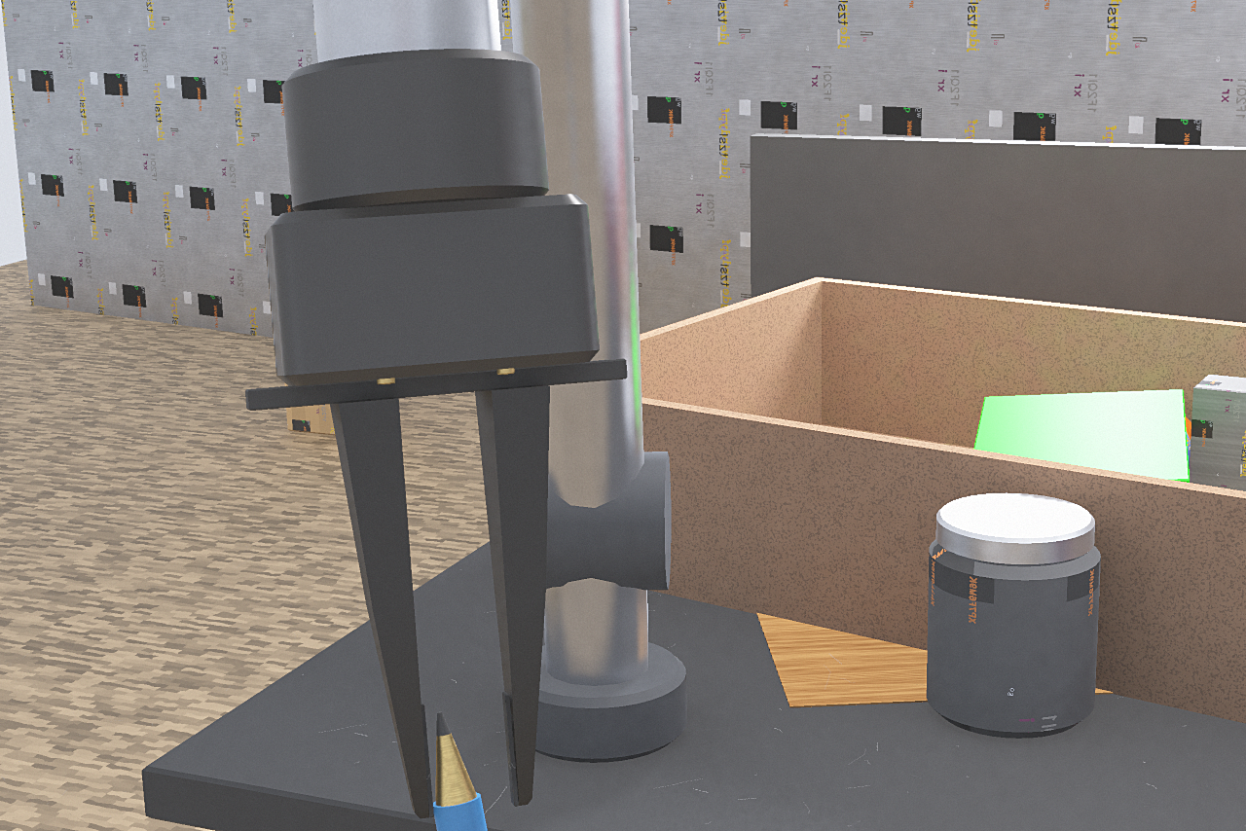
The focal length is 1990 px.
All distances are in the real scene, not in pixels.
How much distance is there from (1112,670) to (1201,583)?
2.92 inches

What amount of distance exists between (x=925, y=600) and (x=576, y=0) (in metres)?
0.429

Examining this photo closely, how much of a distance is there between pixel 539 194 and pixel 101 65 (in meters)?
5.397

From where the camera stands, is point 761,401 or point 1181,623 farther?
point 761,401

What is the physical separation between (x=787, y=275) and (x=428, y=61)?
127.5cm

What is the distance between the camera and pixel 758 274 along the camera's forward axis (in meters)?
1.810

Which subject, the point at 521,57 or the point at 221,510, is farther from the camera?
the point at 221,510

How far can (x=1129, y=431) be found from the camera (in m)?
1.254

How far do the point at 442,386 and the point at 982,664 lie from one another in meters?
0.504

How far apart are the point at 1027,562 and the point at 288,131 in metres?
0.533

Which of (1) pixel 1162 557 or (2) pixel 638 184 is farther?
(2) pixel 638 184

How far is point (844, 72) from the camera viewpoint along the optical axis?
4.407 meters

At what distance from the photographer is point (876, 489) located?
1123 millimetres

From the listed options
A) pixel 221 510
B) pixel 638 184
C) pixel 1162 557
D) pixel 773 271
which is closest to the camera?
pixel 1162 557

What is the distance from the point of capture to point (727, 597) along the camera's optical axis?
1202mm

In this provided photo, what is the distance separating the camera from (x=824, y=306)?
157.2 centimetres

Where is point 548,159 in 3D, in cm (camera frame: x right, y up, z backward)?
(-3.4, 11.6, -89.5)

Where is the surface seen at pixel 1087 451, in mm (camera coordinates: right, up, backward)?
(288, -22, -1230)

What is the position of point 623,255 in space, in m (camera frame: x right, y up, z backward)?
(0.000, 0.074, -0.923)

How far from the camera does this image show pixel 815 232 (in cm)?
177.9

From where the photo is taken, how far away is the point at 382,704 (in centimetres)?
107.2

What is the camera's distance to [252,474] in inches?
166.74

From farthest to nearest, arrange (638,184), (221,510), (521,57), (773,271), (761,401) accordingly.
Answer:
(638,184) > (221,510) > (773,271) > (761,401) > (521,57)
